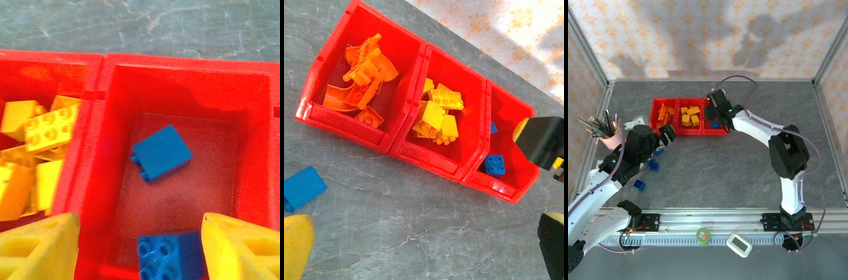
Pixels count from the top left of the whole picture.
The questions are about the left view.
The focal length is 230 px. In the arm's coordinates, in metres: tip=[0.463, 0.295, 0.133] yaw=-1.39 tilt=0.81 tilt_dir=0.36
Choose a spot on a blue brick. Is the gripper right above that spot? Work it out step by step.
Blue brick: at (171, 256)
Where the gripper would land: (163, 221)
Gap right in the picture ≈ 0.008 m
Gap up in the picture ≈ -0.021 m
Picture right, in the arm's axes = (cos(yaw), sin(yaw)) = (cos(-1.39), sin(-1.39)) = (0.180, -0.984)
Picture up, in the arm's axes = (-sin(yaw), cos(yaw)) = (0.984, 0.180)
Move = gap right * picture right + gap up * picture up = 0.008 * (0.180, -0.984) + (-0.021) * (0.984, 0.180) = (-0.019, -0.012) m
Target = tip + move = (0.463, 0.295) + (-0.019, -0.012) = (0.444, 0.283) m
Length of the move = sqrt((-0.019)^2 + (-0.012)^2) = 0.022 m
Lined up (within 0.02 m)? 0.022 >= 0.02, so no
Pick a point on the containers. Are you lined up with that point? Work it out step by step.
Containers: at (91, 146)
Where the gripper would land: (163, 221)
Gap right in the picture ≈ -0.036 m
Gap up in the picture ≈ 0.045 m
Picture right, in the arm's axes = (cos(yaw), sin(yaw)) = (cos(-1.39), sin(-1.39)) = (0.180, -0.984)
Picture up, in the arm's axes = (-sin(yaw), cos(yaw)) = (0.984, 0.180)
Move = gap right * picture right + gap up * picture up = -0.036 * (0.180, -0.984) + 0.045 * (0.984, 0.180) = (0.038, 0.044) m
Target = tip + move = (0.463, 0.295) + (0.038, 0.044) = (0.501, 0.339) m
Length of the move = sqrt(0.038^2 + 0.044^2) = 0.058 m
Lined up (within 0.02 m)? 0.058 >= 0.02, so no
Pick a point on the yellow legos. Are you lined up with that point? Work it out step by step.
Yellow legos: at (47, 131)
Where the gripper would land: (163, 221)
Gap right in the picture ≈ -0.095 m
Gap up in the picture ≈ 0.073 m
Picture right, in the arm's axes = (cos(yaw), sin(yaw)) = (cos(-1.39), sin(-1.39)) = (0.180, -0.984)
Picture up, in the arm's axes = (-sin(yaw), cos(yaw)) = (0.984, 0.180)
Move = gap right * picture right + gap up * picture up = -0.095 * (0.180, -0.984) + 0.073 * (0.984, 0.180) = (0.055, 0.107) m
Target = tip + move = (0.463, 0.295) + (0.055, 0.107) = (0.518, 0.402) m
Length of the move = sqrt(0.055^2 + 0.107^2) = 0.120 m
Lined up (within 0.02 m)? 0.120 >= 0.02, so no
